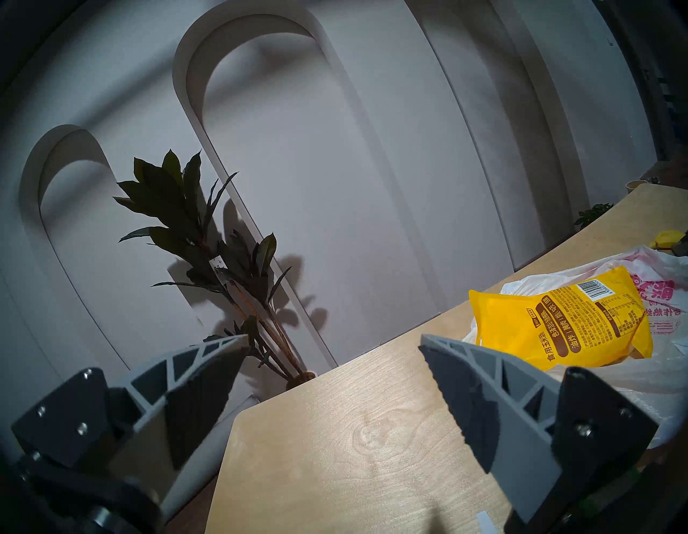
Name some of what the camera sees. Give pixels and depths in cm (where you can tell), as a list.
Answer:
- pouch [576, 325]: 26.9 cm
- bag [663, 291]

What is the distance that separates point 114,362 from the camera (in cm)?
153.0

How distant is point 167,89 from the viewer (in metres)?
1.095

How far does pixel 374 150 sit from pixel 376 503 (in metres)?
1.498

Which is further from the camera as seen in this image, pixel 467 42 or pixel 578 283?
pixel 467 42

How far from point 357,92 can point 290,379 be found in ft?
5.125

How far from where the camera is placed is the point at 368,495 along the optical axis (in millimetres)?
270

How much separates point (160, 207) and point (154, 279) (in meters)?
0.712

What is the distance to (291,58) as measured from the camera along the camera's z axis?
1.314 meters

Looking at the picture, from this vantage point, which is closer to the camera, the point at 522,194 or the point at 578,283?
the point at 578,283

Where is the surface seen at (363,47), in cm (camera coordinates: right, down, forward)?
(11.8, -110.9, 119.0)

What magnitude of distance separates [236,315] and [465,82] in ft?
6.458

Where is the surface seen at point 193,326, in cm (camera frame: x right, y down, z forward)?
(-89.6, 37.2, 152.7)

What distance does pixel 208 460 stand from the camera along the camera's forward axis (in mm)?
1275

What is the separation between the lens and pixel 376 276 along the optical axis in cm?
165.3

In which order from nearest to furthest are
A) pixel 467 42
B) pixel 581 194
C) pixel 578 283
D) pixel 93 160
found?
pixel 578 283 → pixel 93 160 → pixel 467 42 → pixel 581 194

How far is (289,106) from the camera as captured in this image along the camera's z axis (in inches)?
54.13

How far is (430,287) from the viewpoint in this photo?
5.487 feet
